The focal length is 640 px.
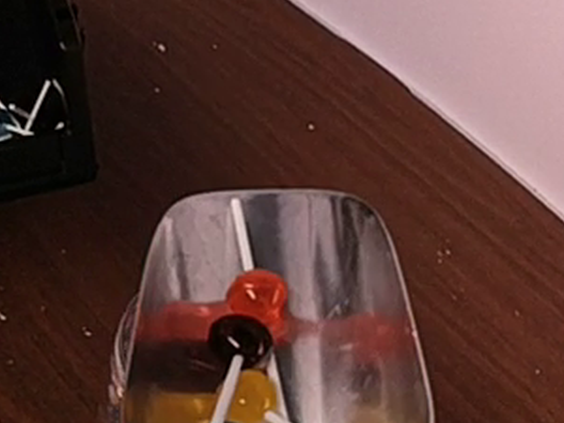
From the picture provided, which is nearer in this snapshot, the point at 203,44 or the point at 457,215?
the point at 457,215

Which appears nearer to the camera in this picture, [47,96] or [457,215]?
[47,96]

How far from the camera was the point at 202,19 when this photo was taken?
1.803ft

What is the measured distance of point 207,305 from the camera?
0.139 metres

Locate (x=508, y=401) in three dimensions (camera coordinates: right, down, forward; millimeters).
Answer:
(151, 125, 392)

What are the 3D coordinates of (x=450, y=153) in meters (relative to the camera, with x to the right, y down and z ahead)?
(0.147, -0.051, 0.545)

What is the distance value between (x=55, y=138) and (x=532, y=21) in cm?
41.0

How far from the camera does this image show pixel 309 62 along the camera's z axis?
0.558 metres

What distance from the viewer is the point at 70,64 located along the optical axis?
25.8 cm

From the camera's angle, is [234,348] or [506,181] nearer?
[234,348]

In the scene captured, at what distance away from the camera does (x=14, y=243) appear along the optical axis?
34.6 cm

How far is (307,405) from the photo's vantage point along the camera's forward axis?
12.8 cm

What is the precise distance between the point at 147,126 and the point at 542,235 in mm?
336

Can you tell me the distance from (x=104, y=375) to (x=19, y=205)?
121mm

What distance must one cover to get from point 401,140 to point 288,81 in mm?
107

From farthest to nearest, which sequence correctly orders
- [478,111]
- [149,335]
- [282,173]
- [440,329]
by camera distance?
[478,111] > [282,173] > [440,329] > [149,335]

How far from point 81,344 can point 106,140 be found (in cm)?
15.6

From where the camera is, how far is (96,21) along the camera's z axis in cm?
50.1

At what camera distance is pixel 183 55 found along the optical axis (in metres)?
0.508

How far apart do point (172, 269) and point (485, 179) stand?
44.9cm

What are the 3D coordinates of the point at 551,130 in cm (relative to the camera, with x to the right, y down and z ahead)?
(24.0, -7.3, 53.2)

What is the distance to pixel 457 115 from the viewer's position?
58.8 centimetres

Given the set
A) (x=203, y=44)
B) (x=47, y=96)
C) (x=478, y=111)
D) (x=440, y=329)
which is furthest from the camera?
(x=478, y=111)
